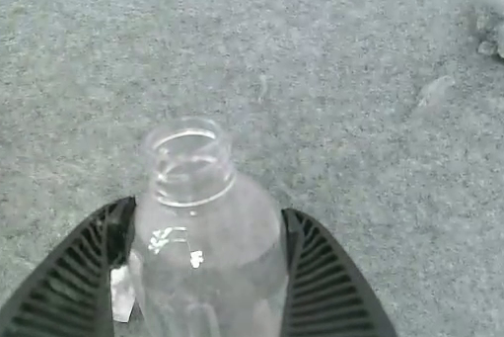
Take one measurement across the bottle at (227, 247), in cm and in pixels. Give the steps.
True size ≈ 4.3 cm
Opposite edges: (132, 247), (285, 247)
Size in pixels = 285 - 132 = 153 px
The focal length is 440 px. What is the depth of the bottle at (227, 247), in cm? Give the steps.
Distance = focal length × true size / size in pixels = 440 × 4.3 / 153 = 12.4 cm
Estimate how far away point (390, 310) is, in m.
0.277
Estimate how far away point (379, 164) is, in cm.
33.8
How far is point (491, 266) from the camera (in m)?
0.298
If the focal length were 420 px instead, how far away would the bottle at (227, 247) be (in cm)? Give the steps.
Distance = focal length × true size / size in pixels = 420 × 4.3 / 153 = 11.8 cm
